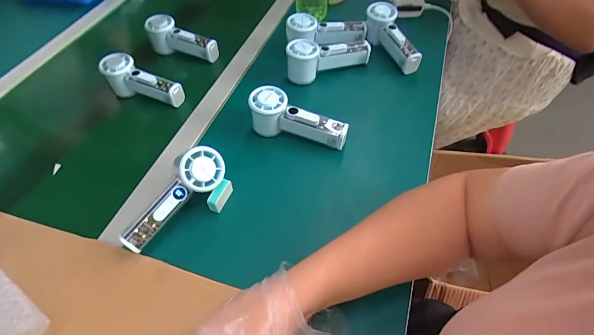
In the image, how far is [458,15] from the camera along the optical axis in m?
0.82

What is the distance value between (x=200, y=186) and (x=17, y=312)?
21.4cm

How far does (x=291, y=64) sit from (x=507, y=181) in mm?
380

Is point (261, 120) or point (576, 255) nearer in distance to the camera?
point (576, 255)

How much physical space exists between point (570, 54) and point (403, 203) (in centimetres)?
65.9

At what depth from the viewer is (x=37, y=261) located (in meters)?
0.44

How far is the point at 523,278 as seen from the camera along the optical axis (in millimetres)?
241

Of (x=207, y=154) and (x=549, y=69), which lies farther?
(x=549, y=69)

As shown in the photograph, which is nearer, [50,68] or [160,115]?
[160,115]

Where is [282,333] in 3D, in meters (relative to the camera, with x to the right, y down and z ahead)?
(-0.011, 0.132, 0.270)

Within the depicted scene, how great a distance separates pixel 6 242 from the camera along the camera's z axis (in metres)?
0.46

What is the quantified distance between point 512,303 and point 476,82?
0.73 m

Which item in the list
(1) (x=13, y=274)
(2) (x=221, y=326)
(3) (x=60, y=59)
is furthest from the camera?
(3) (x=60, y=59)

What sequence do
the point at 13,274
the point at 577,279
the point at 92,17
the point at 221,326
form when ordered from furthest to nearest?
1. the point at 92,17
2. the point at 13,274
3. the point at 221,326
4. the point at 577,279

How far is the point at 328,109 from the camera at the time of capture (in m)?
0.68

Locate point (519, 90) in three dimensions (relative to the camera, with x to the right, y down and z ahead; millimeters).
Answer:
(527, -182, 801)

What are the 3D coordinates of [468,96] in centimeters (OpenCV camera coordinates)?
(43.3, -18.0, 85.6)

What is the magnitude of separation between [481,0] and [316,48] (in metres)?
0.48

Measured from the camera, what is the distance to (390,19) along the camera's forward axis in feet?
2.04

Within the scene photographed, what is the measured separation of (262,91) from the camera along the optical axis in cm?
50.3

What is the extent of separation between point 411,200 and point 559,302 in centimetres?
17.5

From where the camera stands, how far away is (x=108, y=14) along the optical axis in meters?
0.88

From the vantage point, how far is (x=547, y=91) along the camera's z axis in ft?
2.62
